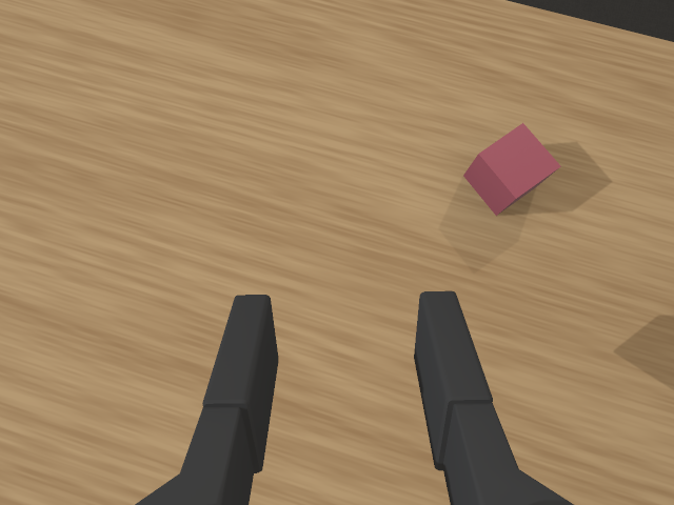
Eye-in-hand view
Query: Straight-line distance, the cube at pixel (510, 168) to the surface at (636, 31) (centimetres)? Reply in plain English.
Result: Straight-line distance, the cube at pixel (510, 168) to the surface at (636, 31): 110.8 centimetres.
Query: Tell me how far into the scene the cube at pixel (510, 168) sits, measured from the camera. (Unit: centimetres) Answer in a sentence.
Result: In camera coordinates, the cube at pixel (510, 168) has a depth of 22.3 centimetres.
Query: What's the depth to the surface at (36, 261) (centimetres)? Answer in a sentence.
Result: From the lens, the surface at (36, 261) is about 24.5 centimetres away.
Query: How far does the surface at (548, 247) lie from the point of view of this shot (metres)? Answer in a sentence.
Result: The depth of the surface at (548, 247) is 0.244 metres.
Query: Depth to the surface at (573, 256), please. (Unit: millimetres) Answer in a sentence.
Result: The distance between the lens and the surface at (573, 256) is 243 millimetres.
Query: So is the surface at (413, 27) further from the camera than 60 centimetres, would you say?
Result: No
